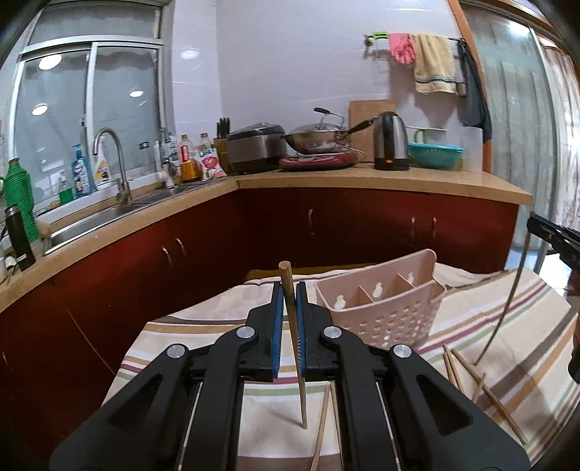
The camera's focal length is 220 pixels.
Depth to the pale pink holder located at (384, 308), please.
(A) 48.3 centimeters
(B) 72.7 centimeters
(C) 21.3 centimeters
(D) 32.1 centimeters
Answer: C
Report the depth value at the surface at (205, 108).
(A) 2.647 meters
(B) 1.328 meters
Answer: B
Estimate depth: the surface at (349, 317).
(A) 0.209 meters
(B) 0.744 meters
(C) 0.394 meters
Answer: A
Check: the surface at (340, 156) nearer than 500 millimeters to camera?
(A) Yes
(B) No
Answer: B
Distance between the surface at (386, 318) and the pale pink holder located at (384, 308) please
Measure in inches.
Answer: 0.8 inches
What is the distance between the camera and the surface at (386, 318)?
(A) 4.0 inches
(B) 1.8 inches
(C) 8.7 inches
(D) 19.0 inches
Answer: C
